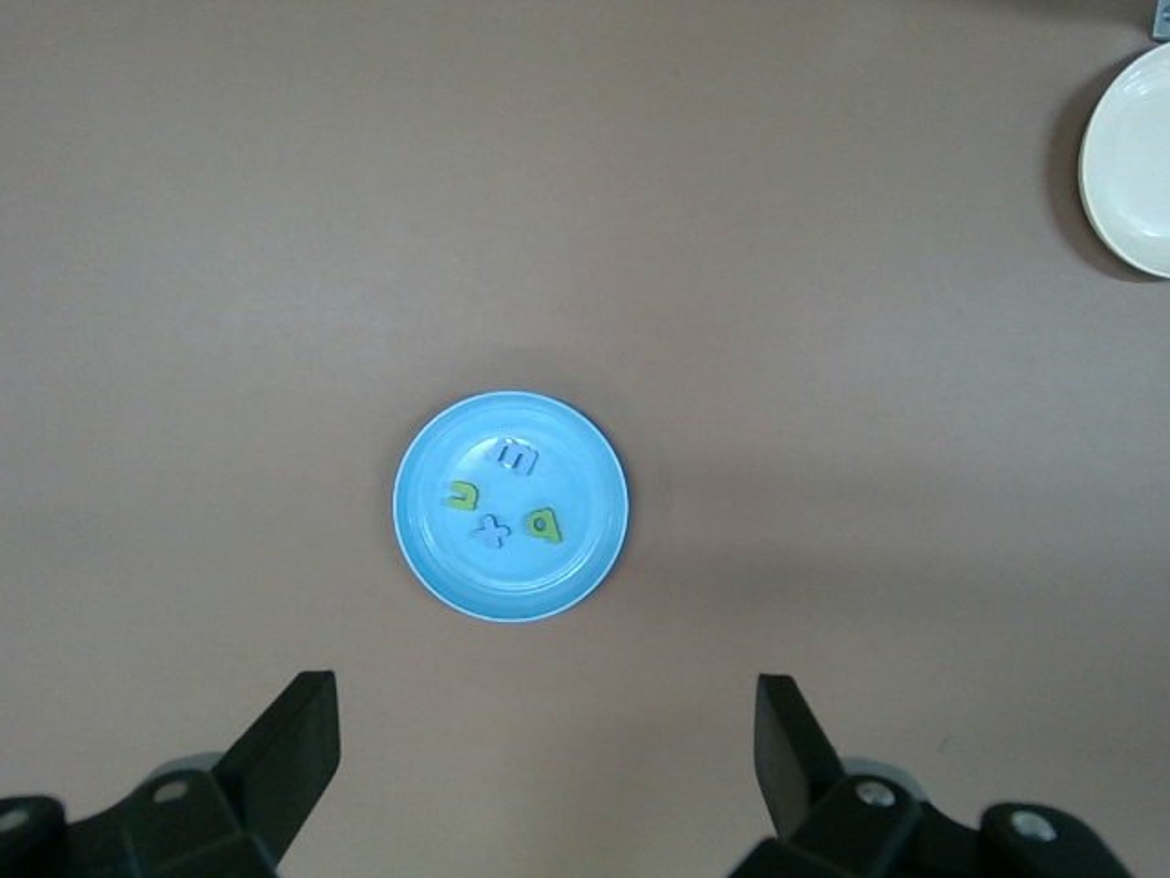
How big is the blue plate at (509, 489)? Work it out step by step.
Actual size: about 19.9 cm
Opposite edges: (393, 506), (627, 506)
Size in the image = 627 - 393 = 234 px
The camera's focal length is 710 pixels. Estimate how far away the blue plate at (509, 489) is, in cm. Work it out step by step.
Distance = focal length * actual size / size in the image = 710 * 19.9 / 234 = 60.4 cm
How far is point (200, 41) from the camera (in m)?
0.585
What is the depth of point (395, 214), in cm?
60.3
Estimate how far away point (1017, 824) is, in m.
0.096
